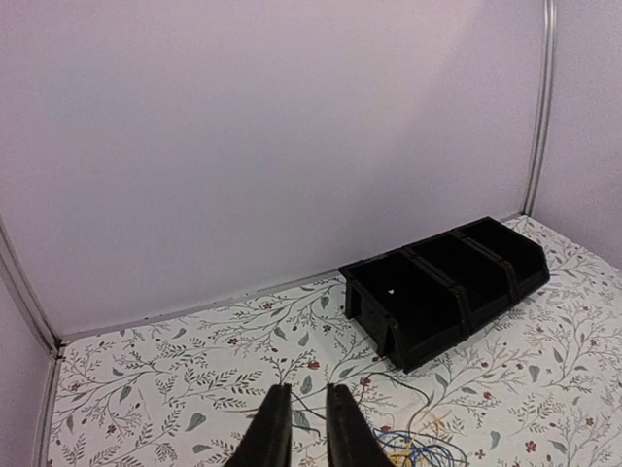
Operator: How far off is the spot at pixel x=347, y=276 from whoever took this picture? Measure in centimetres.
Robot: Around 47.1 centimetres.
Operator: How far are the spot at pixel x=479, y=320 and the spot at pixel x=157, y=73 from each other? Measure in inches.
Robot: Around 22.4 inches.
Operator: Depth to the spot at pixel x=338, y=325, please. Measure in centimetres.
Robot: Around 49.2 centimetres.
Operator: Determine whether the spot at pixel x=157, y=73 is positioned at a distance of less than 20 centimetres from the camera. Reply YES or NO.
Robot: NO.
